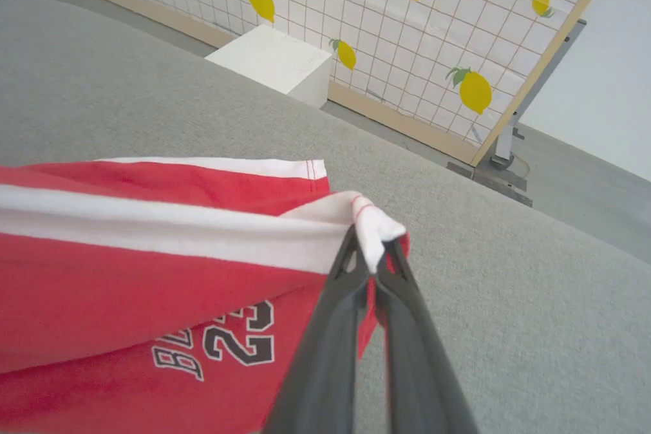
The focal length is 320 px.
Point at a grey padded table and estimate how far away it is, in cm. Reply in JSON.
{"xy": [526, 306], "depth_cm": 25.9}
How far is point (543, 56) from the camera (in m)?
0.626
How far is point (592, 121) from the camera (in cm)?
83.1
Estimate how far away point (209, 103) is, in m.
0.327
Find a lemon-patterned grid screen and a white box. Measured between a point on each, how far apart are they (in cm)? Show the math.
Lemon-patterned grid screen: at (397, 29), depth ~ 71.0 cm
White box: at (272, 61), depth ~ 75.9 cm
Offset in the image plane ~ 29.9 cm
Depth offset = 75.9 - 71.0 = 4.9 cm
Distance = sqrt(offset in the image plane**2 + depth offset**2) = sqrt(29.9**2 + 4.9**2) = 30.3 cm
